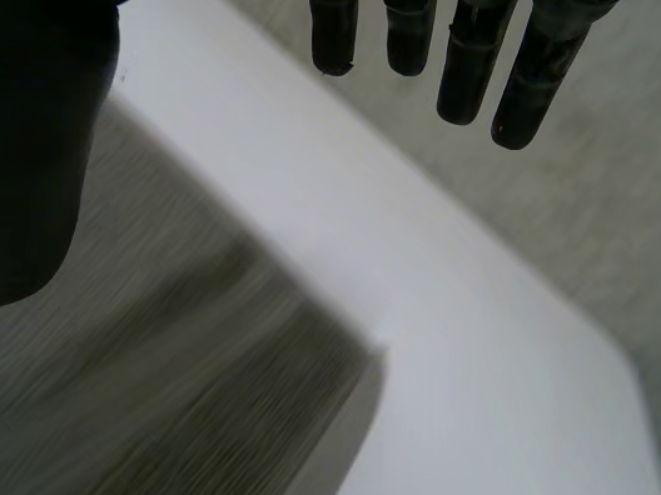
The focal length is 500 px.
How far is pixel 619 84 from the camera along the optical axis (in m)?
0.55

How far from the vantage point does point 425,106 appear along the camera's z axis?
2.078ft

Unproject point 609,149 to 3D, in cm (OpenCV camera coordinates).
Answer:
(31.8, -11.3, 57.1)

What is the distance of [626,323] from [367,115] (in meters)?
0.42

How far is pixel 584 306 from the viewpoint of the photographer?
2.101ft

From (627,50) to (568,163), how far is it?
130 millimetres

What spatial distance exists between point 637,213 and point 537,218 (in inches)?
4.23

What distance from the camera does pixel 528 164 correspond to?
609mm

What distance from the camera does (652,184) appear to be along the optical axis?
566mm

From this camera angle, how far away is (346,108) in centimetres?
65.9

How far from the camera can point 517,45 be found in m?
0.57

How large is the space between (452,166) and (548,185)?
11.8 centimetres

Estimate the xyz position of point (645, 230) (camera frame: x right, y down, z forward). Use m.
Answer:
(0.368, -0.020, 0.584)

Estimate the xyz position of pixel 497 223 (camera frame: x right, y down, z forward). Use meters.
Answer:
(0.216, -0.032, 0.646)

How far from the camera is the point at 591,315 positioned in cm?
64.0

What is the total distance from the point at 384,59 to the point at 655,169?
1.115 feet

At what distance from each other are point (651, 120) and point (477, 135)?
0.18 m

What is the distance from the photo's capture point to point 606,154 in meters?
0.57
